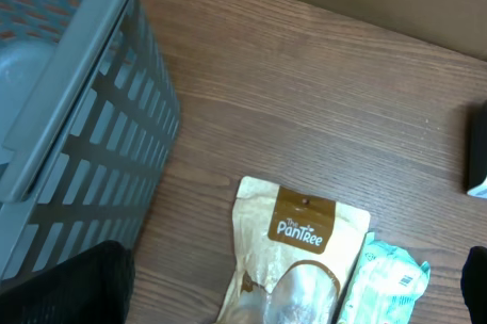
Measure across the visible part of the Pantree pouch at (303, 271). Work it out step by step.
Actual size ~ 12.3 cm
Endpoints: (235, 254), (346, 282)
Size in the image = sqrt((346 - 235)**2 + (282 - 254)**2) = 114 px
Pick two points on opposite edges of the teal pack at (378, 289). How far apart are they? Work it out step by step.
Actual size ~ 7.5 cm
Endpoints: (351, 280), (414, 302)
Size in the image = sqrt((414 - 351)**2 + (302 - 280)**2) = 67 px
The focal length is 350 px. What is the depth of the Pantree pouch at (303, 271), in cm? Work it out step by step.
Depth = focal length * actual size / size in the image = 350 * 12.3 / 114 = 37.8 cm
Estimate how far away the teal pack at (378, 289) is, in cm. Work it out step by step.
Depth = focal length * actual size / size in the image = 350 * 7.5 / 67 = 39.2 cm
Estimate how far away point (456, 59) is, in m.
0.459
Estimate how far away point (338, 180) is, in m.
0.415
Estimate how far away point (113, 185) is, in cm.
26.1
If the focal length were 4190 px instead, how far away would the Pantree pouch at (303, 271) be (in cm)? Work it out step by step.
Depth = focal length * actual size / size in the image = 4190 * 12.3 / 114 = 452.1 cm
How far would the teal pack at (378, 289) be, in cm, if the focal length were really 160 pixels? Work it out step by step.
Depth = focal length * actual size / size in the image = 160 * 7.5 / 67 = 17.9 cm
